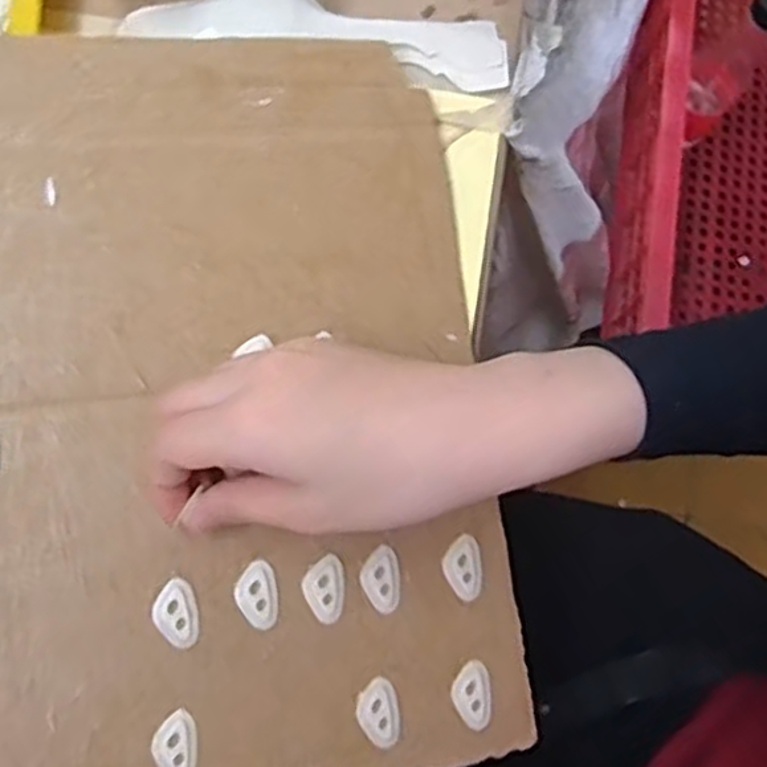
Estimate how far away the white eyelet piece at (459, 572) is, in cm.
37.4
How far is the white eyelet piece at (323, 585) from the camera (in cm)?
35.7
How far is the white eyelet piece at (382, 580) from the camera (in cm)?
36.3
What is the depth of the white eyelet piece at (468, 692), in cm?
36.0
